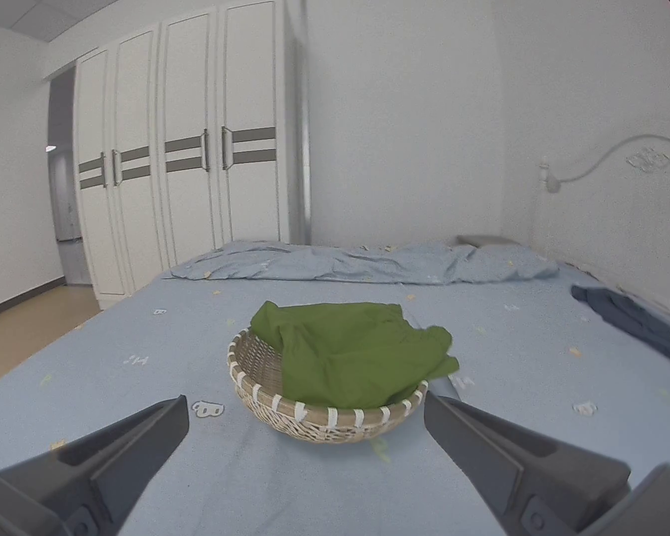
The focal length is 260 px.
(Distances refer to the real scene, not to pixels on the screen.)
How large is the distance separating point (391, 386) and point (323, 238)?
1701mm

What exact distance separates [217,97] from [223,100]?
4.2cm

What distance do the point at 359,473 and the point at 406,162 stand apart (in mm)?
1905

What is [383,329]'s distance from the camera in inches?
15.38

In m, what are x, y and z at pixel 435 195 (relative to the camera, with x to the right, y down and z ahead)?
(0.752, -0.536, 1.850)

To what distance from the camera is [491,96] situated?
5.380ft

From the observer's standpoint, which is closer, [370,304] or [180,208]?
[370,304]

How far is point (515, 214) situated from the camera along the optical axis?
169.7 cm

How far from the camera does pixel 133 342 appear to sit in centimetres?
46.6

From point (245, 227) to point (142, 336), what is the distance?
98.6cm

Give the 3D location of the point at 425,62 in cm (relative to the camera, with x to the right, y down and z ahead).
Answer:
(70.8, -152.0, 158.0)

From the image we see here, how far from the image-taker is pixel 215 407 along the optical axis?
1.077 feet

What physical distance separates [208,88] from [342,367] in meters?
1.59

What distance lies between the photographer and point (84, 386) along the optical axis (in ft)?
1.01

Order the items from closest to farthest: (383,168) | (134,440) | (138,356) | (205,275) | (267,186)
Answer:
(134,440) < (138,356) < (205,275) < (267,186) < (383,168)

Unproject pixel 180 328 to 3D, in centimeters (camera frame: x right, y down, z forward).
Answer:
(-36.7, 14.7, 54.5)

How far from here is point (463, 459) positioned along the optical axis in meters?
0.07

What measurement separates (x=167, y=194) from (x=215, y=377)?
1378mm

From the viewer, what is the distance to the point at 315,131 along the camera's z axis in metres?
1.72

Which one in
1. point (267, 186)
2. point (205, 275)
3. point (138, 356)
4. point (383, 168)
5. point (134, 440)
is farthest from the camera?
point (383, 168)

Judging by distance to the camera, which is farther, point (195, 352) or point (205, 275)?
point (205, 275)

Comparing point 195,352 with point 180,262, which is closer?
point 195,352

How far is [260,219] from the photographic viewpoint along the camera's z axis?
1385mm
